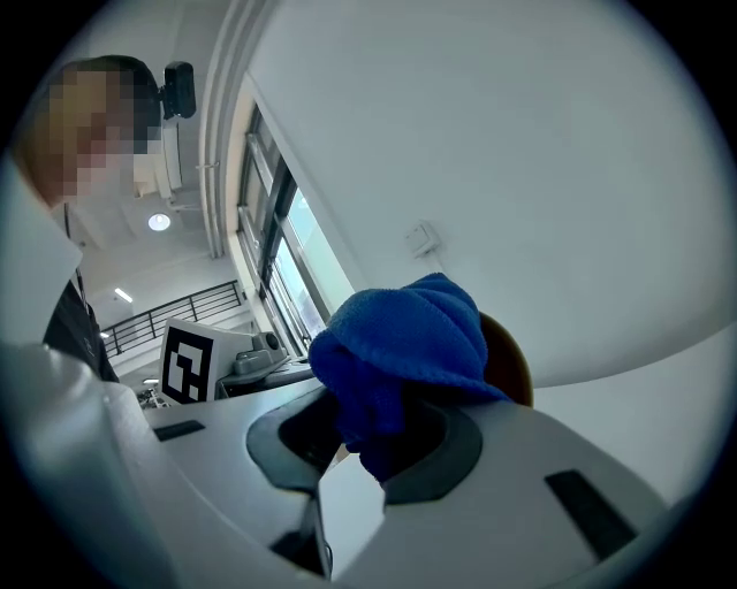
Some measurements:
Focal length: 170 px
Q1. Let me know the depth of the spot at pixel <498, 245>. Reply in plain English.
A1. Roughly 35.7 cm from the viewpoint.

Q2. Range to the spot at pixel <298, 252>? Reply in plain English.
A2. Somewhere near 165.8 cm.

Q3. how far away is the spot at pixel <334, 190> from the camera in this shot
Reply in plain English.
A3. 66.7 cm, roughly.

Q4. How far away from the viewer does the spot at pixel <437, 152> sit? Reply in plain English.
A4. The camera is 37.1 cm from the spot at pixel <437, 152>.

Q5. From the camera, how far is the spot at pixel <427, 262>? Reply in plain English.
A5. Close to 50.5 cm.

